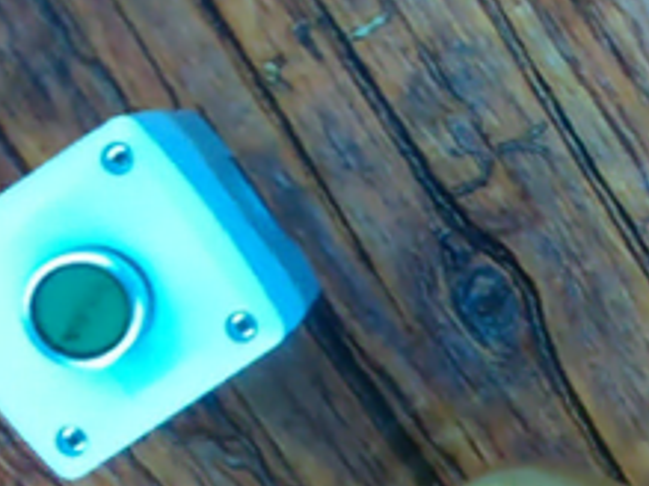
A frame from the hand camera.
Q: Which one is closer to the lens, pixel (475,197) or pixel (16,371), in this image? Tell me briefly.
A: It's pixel (16,371).
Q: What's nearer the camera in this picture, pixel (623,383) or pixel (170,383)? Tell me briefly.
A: Pixel (170,383) is closer to the camera.
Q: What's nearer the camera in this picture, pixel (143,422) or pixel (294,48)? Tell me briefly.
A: Pixel (143,422), it seems.
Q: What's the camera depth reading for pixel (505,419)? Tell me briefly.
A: Pixel (505,419) sits about 42.2 centimeters away.
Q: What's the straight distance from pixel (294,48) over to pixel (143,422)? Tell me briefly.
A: Approximately 12.6 centimeters.
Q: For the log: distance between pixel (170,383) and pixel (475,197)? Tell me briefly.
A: Roughly 11.6 centimeters in a straight line.
